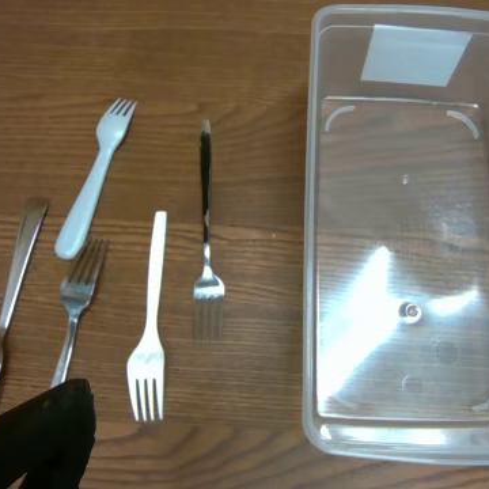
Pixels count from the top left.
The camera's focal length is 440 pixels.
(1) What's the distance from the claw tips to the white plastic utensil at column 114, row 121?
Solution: ~37.9 cm
